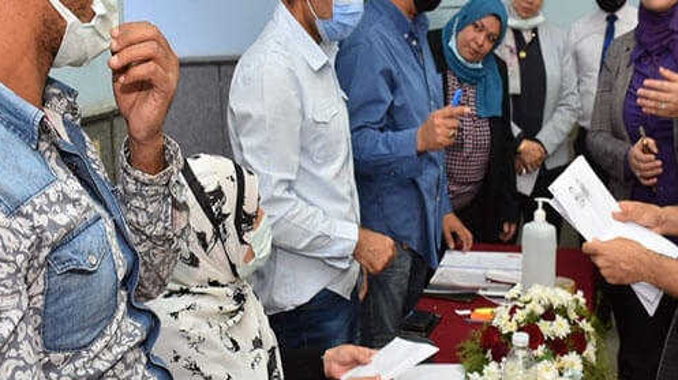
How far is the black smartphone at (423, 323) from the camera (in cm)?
206.6
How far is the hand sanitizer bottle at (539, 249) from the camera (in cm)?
210.0
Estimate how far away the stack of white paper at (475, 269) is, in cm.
247.8
